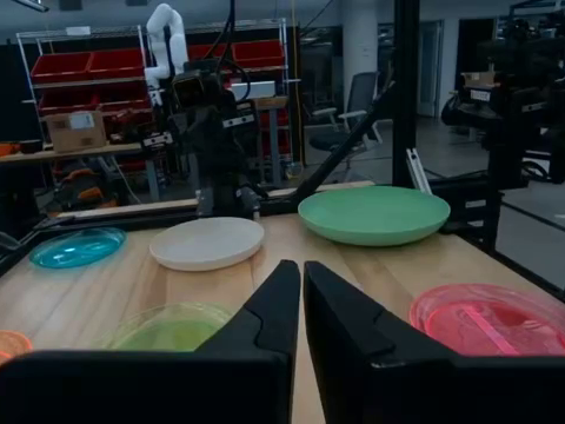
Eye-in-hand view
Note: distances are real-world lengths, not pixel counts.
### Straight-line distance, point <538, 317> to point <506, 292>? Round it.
Around 5 centimetres.

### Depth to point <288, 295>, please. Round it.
Around 8 centimetres.

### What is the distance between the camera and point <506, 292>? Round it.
Around 43 centimetres.

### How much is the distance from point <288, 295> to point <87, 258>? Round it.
Around 65 centimetres.

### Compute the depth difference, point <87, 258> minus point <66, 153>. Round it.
Around -229 centimetres.

